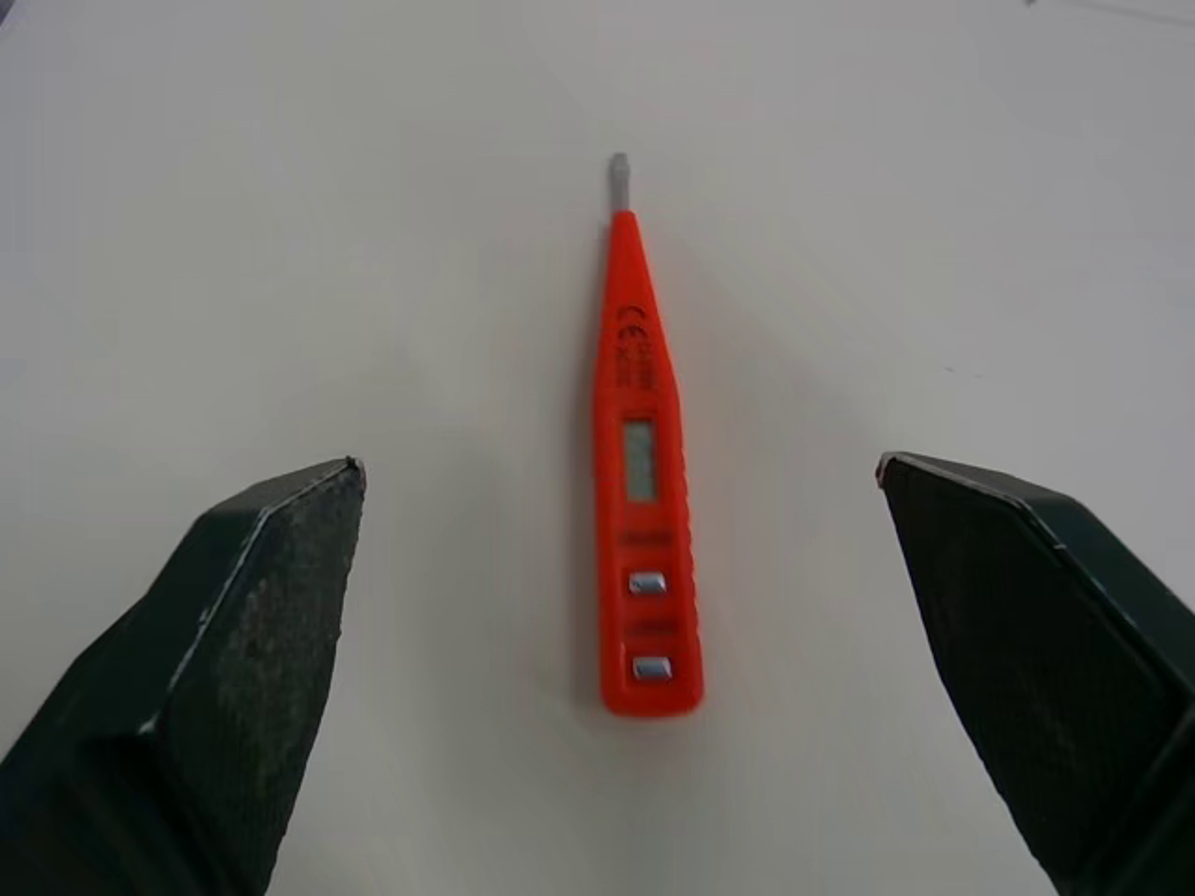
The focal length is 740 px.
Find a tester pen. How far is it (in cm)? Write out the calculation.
Pixel: (639, 486)
Opposite edges: (593, 438), (679, 434)
Size in the image = sqrt((679 - 593)^2 + (438 - 434)^2) = 86 px
Real size ≈ 1.6 cm
Distance = focal length * real size / size in the image = 740 * 1.6 / 86 = 13.8 cm
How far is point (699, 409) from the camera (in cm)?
14.7
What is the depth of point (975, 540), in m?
0.076
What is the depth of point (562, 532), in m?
0.138
